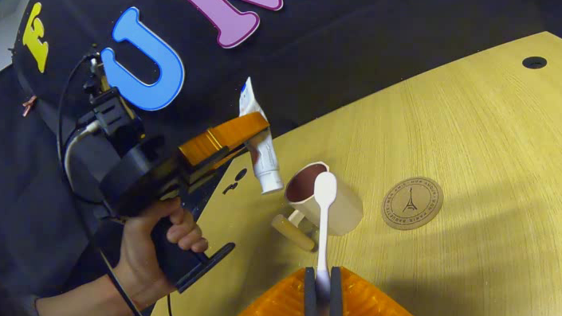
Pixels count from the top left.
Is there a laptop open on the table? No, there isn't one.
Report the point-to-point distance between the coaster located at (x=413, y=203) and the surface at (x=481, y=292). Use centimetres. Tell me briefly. ~16.5cm
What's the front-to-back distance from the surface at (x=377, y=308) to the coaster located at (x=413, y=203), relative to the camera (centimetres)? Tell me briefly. Roughly 21.3cm farther from the camera.
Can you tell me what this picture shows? A hand-held gripper holds a white tube near a mug on a light wooden table, while a white utensil is held in the foreground and colourful letters hang on a dark backdrop.
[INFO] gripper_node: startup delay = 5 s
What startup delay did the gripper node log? The gripper node logged a startup delay of 5 s.
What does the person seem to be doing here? They seem to be using hand-held grippers to handle a white tube and a white utensil around a mug.
